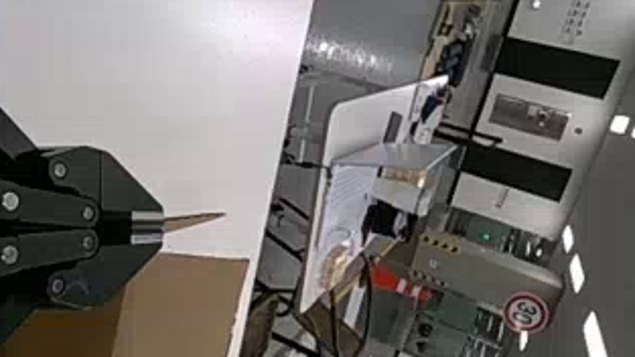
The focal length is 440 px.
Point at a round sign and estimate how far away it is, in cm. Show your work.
Pixel: (528, 315)
Edge pixels: (506, 312), (548, 312)
Size in the image = 548 - 506 = 42 px
Real size: about 42.8 cm
Depth = focal length * real size / size in the image = 440 * 42.8 / 42 = 448.4 cm
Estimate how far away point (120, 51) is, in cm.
33.8
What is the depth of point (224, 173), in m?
0.501
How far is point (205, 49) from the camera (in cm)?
41.6
